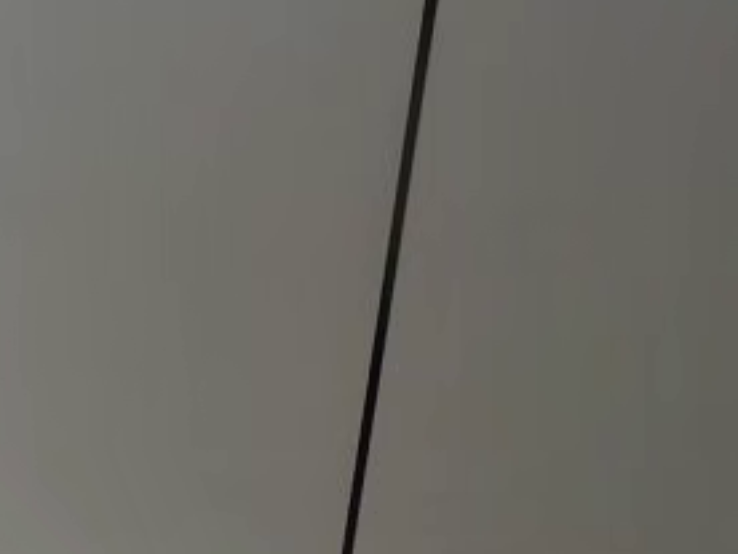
Along the optical axis, the surface at (250, 531) is offset behind the surface at (568, 92) by 2.7 inches.
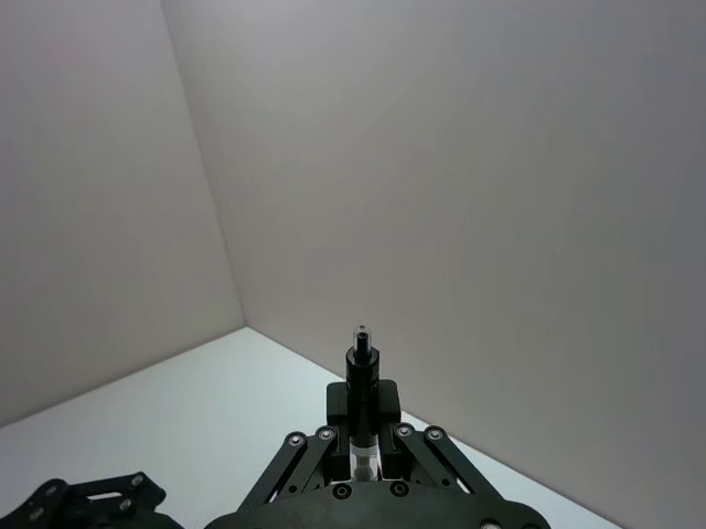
Along the optical axis, the surface at (514, 262) is offset behind the black pen at (361, 358) by 10.6 inches.
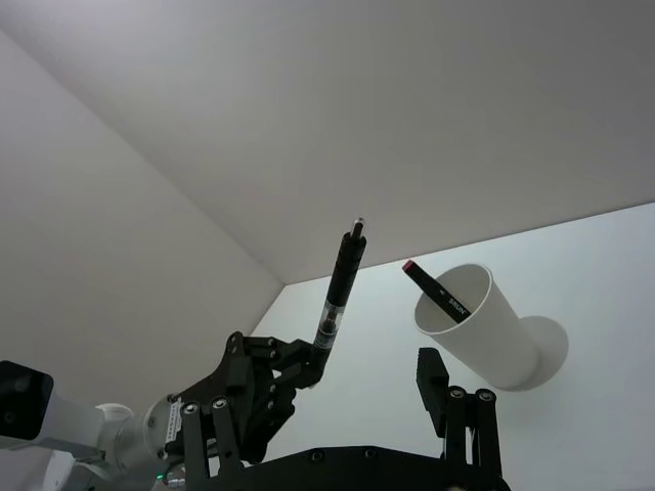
Along the optical axis, the surface at (304, 60) is offset behind the surface at (556, 348) by 5.6 inches.
